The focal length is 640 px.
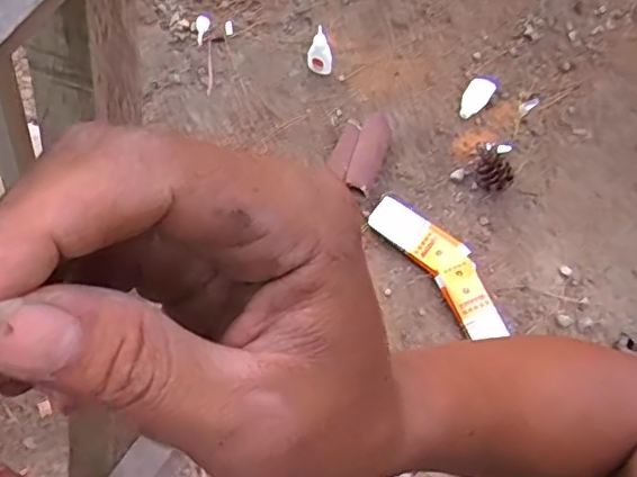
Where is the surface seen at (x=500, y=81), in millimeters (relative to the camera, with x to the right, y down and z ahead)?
(243, -210, 857)

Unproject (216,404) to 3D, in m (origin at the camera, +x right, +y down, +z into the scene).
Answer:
(-0.022, 0.035, 0.136)

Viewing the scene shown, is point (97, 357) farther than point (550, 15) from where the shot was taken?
No

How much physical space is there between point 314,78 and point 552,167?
13.11 inches

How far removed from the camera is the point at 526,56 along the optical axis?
88.5 centimetres

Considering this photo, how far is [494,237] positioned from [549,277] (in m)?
0.080

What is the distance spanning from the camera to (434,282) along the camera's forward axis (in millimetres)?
754

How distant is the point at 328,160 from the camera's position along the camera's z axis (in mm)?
806

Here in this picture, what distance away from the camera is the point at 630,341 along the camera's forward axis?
29.34 inches

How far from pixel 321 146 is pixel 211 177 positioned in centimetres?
69.7

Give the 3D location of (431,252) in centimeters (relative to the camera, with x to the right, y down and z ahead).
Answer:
(13.3, 1.7, 75.8)

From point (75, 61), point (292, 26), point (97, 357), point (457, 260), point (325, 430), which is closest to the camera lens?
point (97, 357)

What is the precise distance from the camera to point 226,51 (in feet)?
2.871

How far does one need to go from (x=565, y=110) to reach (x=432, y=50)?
198 millimetres

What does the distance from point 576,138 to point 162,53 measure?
1.860 feet

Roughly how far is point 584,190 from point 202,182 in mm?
774

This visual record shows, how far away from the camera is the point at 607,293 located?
2.533 feet

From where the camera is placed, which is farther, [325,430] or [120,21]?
[120,21]

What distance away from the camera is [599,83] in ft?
2.942

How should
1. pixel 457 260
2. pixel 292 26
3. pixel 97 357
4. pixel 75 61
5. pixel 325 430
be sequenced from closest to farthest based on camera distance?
1. pixel 97 357
2. pixel 325 430
3. pixel 75 61
4. pixel 457 260
5. pixel 292 26

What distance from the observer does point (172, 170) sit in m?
0.125

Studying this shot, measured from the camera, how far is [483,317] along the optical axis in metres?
0.731
